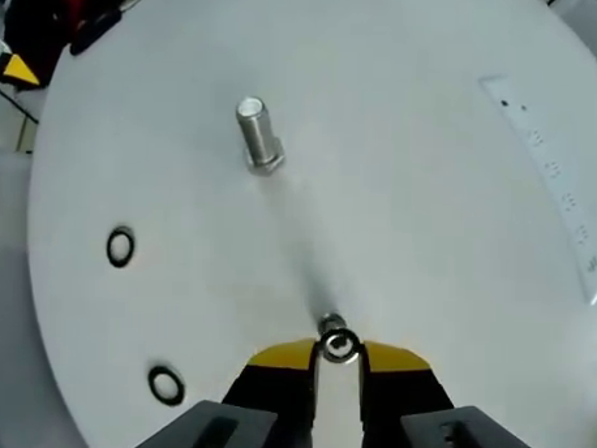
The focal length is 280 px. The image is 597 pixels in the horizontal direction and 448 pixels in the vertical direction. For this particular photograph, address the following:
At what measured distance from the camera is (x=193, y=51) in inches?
10.04

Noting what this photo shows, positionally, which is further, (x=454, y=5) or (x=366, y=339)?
(x=454, y=5)

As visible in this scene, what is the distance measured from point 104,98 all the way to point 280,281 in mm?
298

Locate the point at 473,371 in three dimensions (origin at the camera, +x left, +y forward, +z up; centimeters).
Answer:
(-13.5, 16.4, -11.9)

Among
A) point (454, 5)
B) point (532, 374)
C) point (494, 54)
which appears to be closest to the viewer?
point (532, 374)

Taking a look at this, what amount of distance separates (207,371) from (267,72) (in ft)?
0.868

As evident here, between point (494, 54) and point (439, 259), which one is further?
point (494, 54)

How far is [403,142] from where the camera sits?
0.706 ft

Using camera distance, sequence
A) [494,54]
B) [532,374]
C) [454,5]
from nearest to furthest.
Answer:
1. [532,374]
2. [494,54]
3. [454,5]

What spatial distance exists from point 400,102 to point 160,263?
249mm

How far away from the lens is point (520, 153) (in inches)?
8.35

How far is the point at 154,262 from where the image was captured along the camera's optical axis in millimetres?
197

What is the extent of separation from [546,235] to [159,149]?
0.377 meters

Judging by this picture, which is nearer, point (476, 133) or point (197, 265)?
point (197, 265)

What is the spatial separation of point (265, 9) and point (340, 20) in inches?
3.85

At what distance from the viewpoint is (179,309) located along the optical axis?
188mm

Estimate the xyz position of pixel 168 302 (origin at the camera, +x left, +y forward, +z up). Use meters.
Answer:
(0.100, 0.189, -0.059)

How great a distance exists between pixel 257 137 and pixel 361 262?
111 mm

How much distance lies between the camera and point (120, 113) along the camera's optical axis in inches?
9.35

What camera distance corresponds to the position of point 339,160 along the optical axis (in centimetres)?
21.2

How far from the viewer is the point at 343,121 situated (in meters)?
0.221

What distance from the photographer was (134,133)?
0.229 m

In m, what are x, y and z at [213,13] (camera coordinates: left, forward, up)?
(0.122, 0.276, 0.275)
